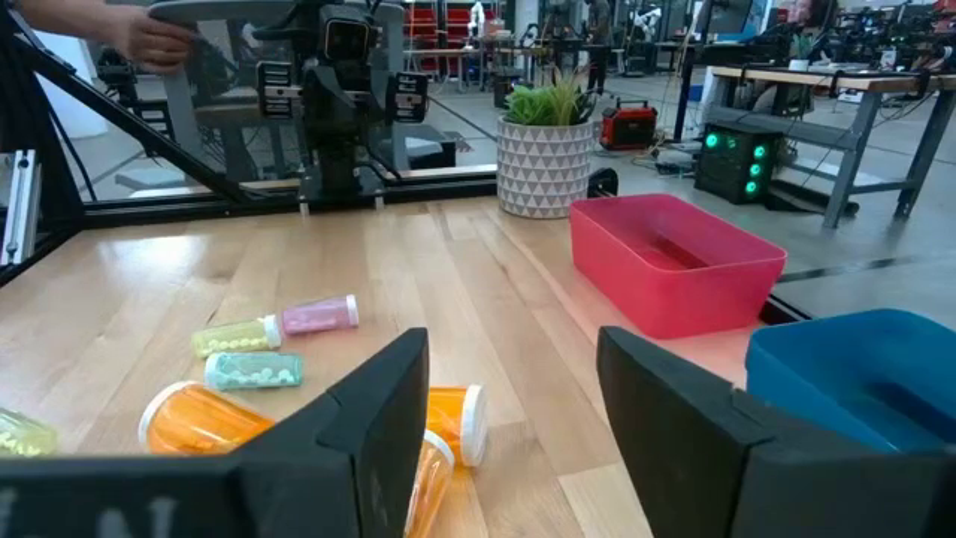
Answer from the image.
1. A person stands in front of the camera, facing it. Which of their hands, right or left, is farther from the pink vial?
Left.
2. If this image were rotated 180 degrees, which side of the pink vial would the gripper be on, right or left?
Left.
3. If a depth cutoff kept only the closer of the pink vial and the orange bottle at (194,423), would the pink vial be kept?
No.
